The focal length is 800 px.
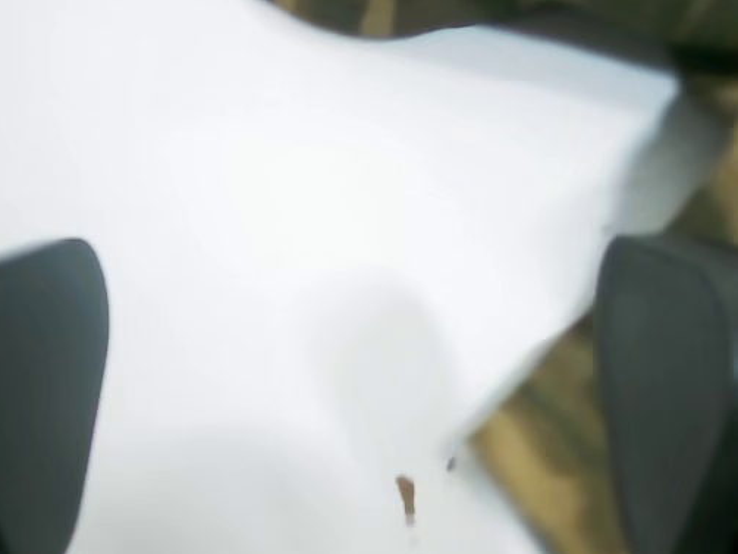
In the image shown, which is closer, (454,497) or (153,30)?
(454,497)

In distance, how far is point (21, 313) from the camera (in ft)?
0.279

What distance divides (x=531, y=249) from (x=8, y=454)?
133 millimetres

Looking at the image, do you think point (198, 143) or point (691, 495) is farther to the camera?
point (198, 143)

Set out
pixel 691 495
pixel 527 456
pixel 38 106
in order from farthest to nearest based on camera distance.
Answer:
pixel 38 106 > pixel 527 456 > pixel 691 495

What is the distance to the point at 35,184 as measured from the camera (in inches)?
8.50

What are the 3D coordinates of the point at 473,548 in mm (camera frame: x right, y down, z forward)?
(21, 56, 160)

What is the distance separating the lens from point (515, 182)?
0.197 m

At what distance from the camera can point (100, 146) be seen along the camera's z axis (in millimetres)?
219

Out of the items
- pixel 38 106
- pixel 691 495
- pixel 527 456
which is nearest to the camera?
pixel 691 495

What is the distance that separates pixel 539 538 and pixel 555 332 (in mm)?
45

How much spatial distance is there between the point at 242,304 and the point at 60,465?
0.333 ft

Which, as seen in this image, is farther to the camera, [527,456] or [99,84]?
[99,84]

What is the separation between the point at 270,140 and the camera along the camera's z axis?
211mm

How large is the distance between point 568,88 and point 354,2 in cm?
6.4

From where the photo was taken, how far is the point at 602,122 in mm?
200

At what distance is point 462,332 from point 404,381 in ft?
0.057

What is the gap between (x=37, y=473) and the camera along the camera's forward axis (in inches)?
3.36

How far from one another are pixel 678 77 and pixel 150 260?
0.458 feet

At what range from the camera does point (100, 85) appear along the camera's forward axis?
0.228m

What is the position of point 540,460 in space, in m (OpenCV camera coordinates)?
(0.036, 0.038, 0.163)

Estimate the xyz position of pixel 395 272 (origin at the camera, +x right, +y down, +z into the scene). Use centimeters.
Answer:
(0.6, -0.1, 19.0)

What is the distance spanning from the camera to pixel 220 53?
0.227 meters
